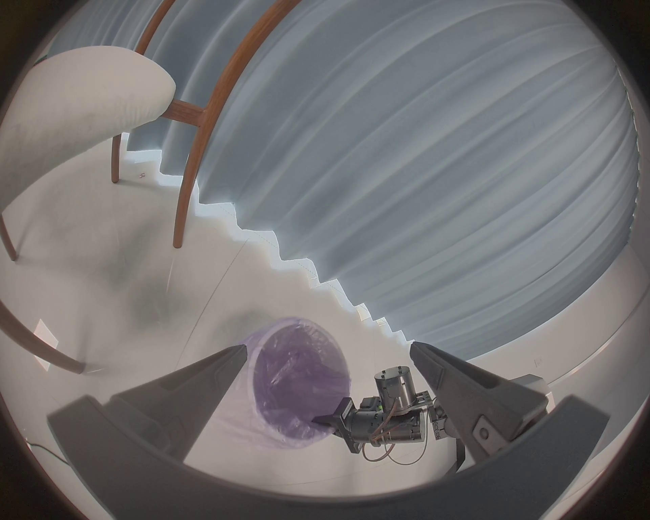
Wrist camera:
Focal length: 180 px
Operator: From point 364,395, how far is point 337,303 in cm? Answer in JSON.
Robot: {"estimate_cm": 44.3}
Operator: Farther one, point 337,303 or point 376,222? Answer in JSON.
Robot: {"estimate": "point 337,303"}
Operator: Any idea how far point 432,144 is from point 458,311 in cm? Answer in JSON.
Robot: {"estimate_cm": 93.9}
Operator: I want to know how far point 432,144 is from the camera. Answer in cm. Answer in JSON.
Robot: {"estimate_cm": 35.2}
